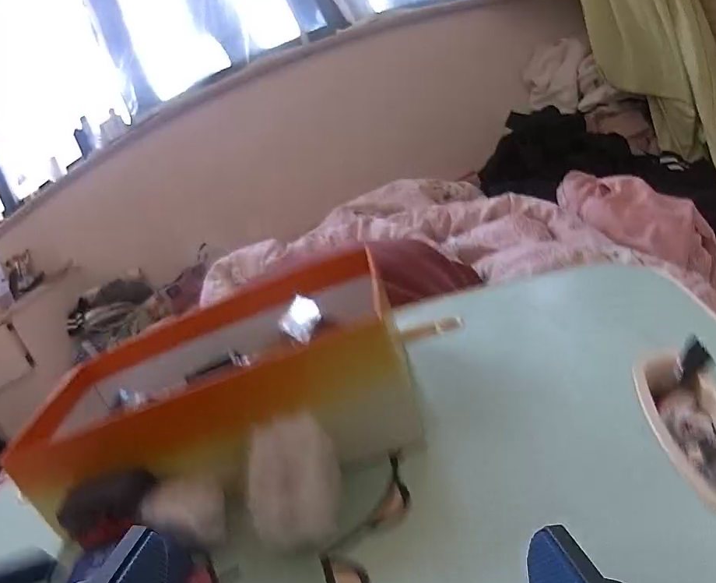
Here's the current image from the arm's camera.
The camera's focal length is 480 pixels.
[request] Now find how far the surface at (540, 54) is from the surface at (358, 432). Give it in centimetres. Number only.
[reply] 132.3
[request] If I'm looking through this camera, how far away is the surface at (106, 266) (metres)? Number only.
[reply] 1.481
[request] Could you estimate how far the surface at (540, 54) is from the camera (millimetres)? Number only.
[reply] 1169
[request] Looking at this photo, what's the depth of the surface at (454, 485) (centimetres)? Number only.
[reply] 18.2
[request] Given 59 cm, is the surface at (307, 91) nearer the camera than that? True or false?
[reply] false
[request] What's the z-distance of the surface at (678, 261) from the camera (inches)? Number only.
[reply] 19.9
